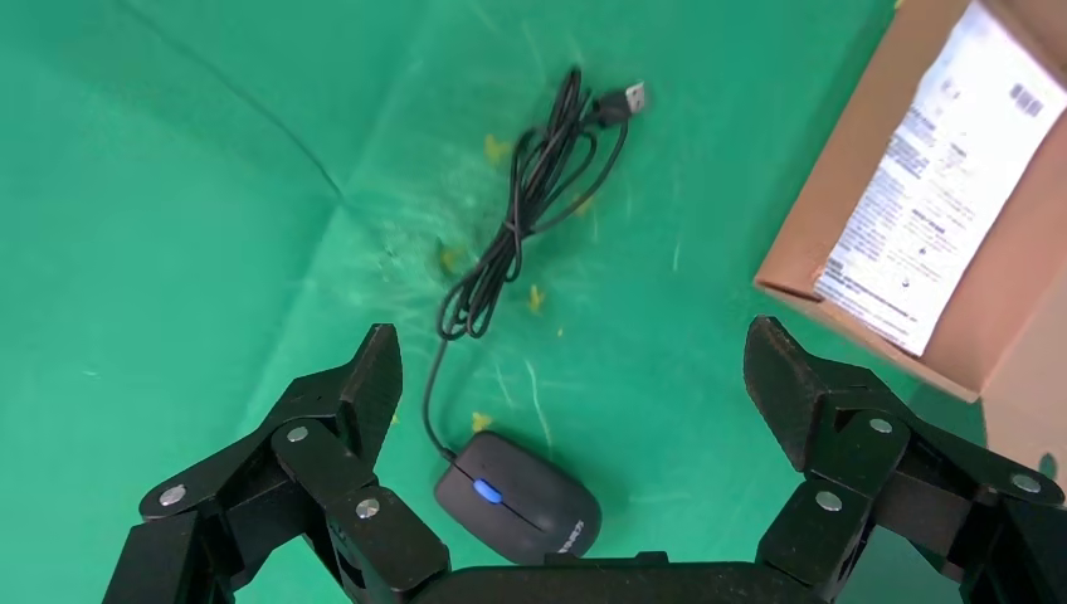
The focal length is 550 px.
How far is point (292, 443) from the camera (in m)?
0.097
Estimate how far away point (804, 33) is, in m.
0.275
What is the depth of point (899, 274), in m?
0.339
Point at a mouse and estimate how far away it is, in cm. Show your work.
Position in the image: (505, 491)
Edges: (491, 546), (550, 463)
Apparent span = sqrt((550 - 491)^2 + (546 - 463)^2) = 102 px
Actual span: about 5.2 cm
Depth = focal length * actual span / apparent span = 550 * 5.2 / 102 = 28.0 cm
